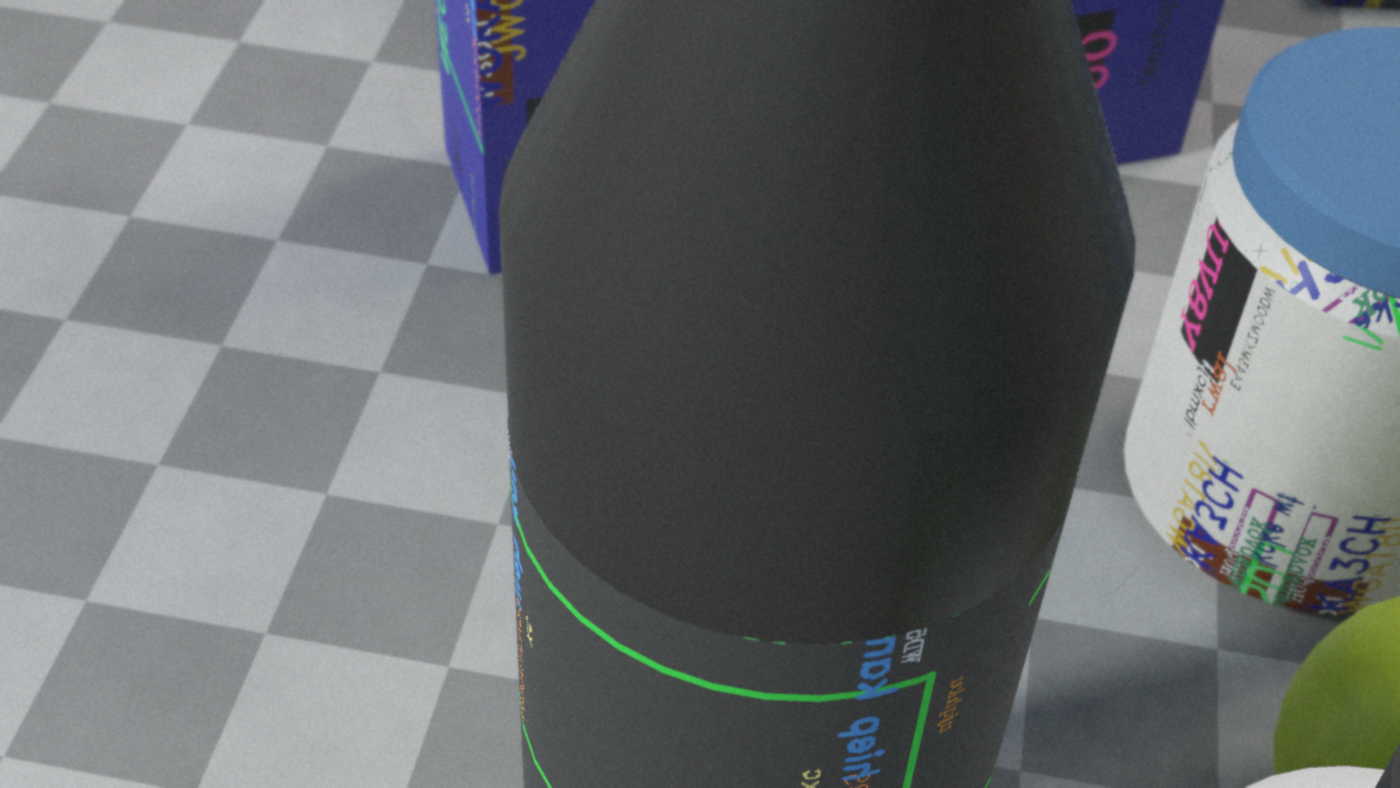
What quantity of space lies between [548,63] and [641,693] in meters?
0.238

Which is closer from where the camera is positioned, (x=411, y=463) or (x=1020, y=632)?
(x=1020, y=632)

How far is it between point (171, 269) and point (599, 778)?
269 millimetres

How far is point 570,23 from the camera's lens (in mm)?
438

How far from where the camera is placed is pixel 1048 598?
42.0 cm

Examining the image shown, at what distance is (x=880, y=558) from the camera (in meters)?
0.212

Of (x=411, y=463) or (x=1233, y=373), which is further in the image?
(x=411, y=463)

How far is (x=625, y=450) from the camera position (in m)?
0.208

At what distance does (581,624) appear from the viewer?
23.8 cm

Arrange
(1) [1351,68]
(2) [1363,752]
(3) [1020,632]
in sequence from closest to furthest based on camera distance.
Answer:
(3) [1020,632] → (2) [1363,752] → (1) [1351,68]

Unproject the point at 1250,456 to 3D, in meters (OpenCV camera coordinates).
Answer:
(0.116, 0.013, 0.391)

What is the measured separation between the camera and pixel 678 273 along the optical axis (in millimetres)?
194

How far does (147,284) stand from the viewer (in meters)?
0.479

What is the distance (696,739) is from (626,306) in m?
0.069

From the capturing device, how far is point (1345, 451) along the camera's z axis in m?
0.377

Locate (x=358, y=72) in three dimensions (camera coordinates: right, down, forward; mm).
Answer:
(-100, -94, 545)

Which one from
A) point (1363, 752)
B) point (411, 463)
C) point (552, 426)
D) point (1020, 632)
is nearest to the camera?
point (552, 426)

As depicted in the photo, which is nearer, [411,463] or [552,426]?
[552,426]

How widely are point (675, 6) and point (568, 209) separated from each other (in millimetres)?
27

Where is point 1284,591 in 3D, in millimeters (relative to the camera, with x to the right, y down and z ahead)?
(129, 44, 410)

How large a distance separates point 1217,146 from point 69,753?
0.270 metres

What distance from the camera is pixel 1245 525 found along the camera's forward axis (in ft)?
1.323

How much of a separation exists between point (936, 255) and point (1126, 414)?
0.284 meters
